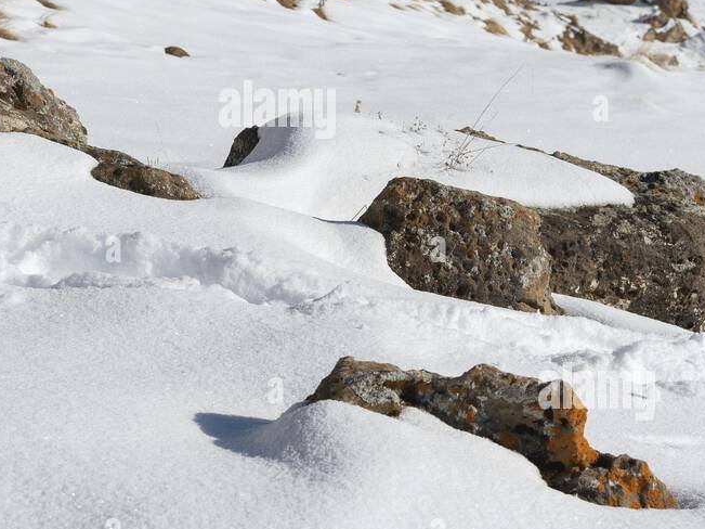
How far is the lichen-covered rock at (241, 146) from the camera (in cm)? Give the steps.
Opposite edges: (256, 125), (227, 168)
Real size ≈ 24.0 cm
Apparent size = √((256 - 227)² + (168 - 125)²) = 52 px
Focal length ≈ 1050 px
Distance = focal length × real size / apparent size = 1050 × 24.0 / 52 = 484.6 cm
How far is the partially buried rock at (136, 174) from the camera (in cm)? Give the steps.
Opposite edges: (88, 154), (200, 192)
Real size ≈ 41.4 cm
Apparent size = √((200 - 88)² + (192 - 154)²) = 118 px
Distance = focal length × real size / apparent size = 1050 × 41.4 / 118 = 368.4 cm
